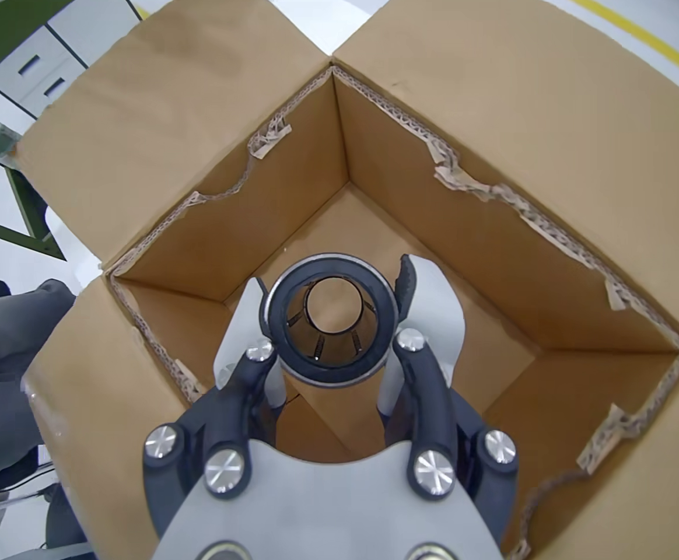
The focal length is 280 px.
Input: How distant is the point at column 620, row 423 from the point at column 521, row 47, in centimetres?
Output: 23.5 cm
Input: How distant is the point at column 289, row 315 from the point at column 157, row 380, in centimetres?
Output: 12.1 cm
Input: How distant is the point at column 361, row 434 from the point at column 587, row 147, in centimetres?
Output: 29.9 cm
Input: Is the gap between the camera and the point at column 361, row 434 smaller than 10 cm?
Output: no
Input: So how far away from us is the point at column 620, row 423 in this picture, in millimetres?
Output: 136 mm
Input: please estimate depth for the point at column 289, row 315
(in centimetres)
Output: 10.3 cm
